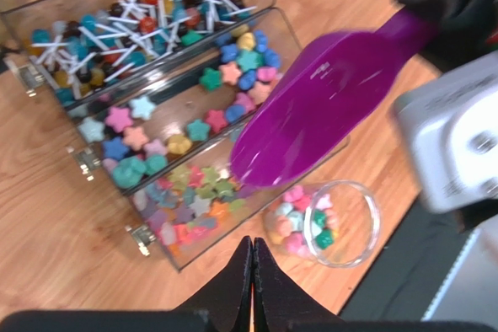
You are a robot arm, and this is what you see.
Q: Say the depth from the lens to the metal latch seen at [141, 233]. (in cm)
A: 32.7 cm
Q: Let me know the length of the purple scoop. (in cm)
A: 12.0 cm
